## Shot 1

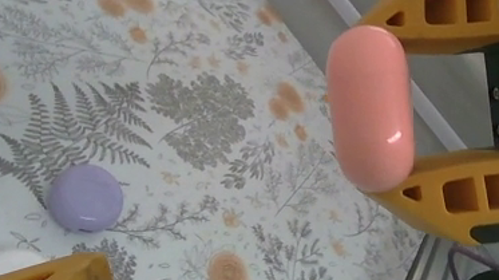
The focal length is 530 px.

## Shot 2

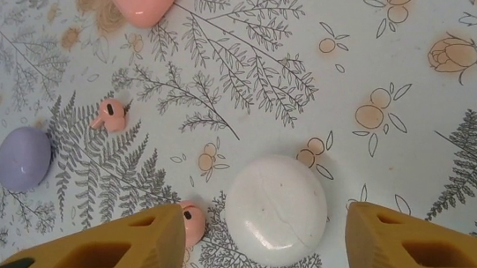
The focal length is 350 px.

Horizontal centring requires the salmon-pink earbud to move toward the right.
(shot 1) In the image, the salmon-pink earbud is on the right.
